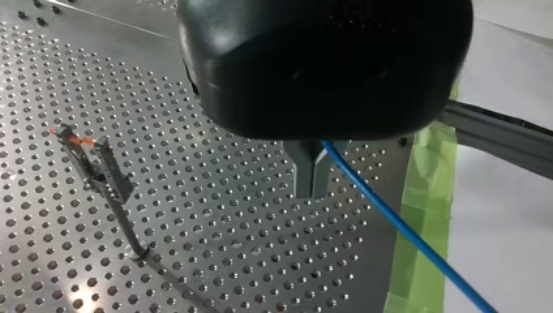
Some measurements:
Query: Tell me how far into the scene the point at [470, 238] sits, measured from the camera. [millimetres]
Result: 404 mm
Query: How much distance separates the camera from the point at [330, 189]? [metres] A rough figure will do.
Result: 0.42 m
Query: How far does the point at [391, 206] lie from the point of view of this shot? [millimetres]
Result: 417 mm
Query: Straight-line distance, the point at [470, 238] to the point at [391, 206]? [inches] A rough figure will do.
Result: 3 in
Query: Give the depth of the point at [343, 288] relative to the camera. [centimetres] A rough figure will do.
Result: 36 cm
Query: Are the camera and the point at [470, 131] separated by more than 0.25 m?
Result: Yep
